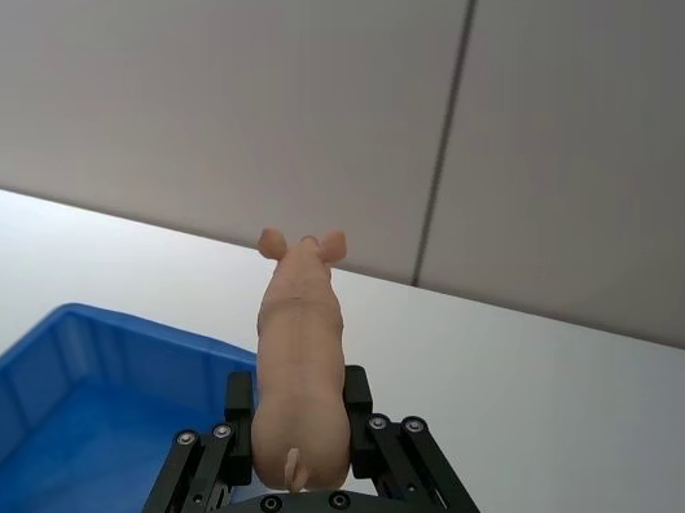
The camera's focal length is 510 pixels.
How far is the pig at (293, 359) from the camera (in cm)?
16.2
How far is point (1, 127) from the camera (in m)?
0.643
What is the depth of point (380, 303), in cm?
50.7
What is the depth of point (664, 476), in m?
0.354
